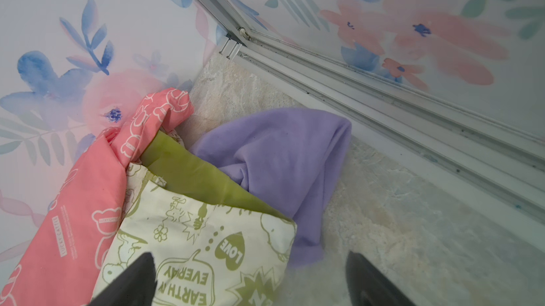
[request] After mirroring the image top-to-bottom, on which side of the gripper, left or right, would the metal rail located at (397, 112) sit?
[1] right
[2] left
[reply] 1
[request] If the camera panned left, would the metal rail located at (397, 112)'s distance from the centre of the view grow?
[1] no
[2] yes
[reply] 2
